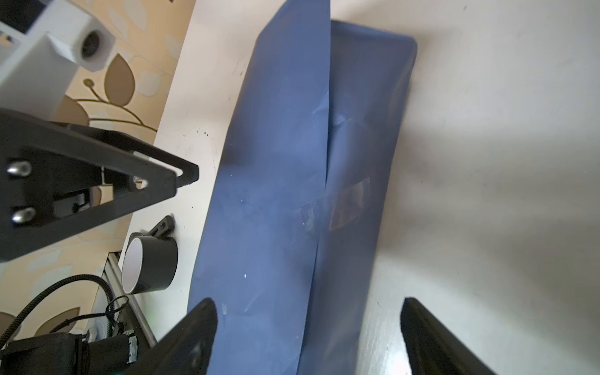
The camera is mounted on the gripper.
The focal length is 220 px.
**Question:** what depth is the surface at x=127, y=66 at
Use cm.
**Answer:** ~55.5 centimeters

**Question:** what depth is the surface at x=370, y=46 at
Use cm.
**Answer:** ~13.7 centimeters

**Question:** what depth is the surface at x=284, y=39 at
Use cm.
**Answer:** ~15.1 centimeters

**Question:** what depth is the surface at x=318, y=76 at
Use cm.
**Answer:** ~13.0 centimeters

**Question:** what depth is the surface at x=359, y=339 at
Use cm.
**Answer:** ~16.8 centimeters

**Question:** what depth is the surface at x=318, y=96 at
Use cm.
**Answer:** ~12.9 centimeters

